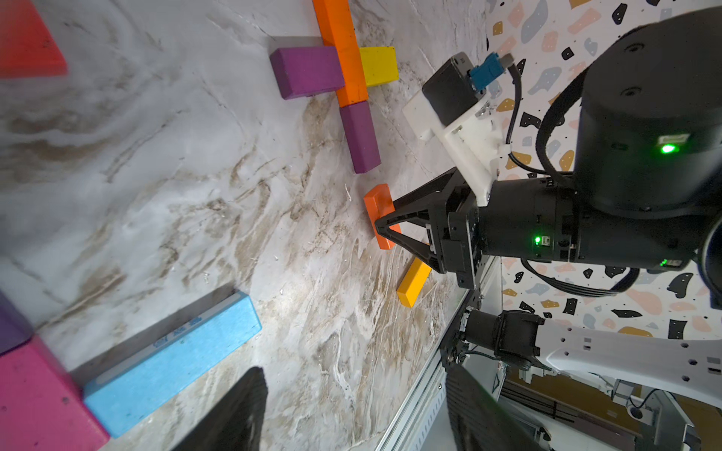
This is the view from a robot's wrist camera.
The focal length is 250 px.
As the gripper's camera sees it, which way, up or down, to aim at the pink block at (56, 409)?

down

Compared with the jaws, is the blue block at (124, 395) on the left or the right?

left

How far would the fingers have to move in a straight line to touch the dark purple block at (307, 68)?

roughly 0.20 metres

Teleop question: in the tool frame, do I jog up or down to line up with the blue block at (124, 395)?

down

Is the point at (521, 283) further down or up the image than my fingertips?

up

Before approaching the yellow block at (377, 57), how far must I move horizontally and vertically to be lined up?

0.02 metres right; 0.12 metres up

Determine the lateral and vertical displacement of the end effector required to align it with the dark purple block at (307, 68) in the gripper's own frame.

0.04 metres left; 0.11 metres up

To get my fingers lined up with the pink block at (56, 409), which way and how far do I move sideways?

0.13 metres left

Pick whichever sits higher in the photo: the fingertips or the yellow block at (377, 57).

the yellow block at (377, 57)

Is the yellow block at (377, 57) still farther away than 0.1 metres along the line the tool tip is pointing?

yes

